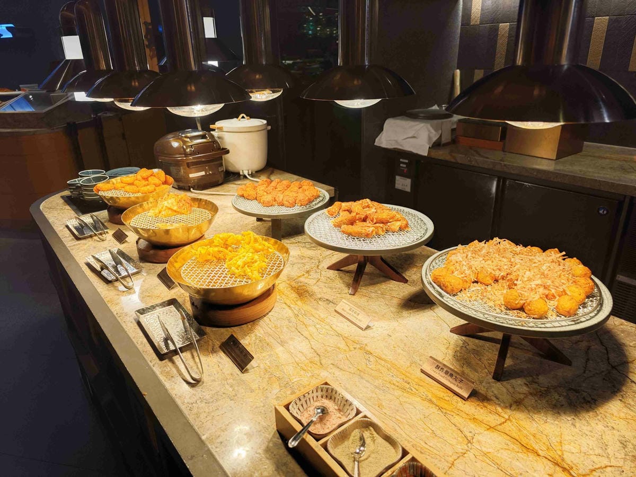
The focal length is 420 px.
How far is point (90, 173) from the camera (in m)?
1.817
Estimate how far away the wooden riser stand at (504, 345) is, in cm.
87.3
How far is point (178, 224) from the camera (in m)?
1.323
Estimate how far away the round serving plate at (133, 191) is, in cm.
165.6
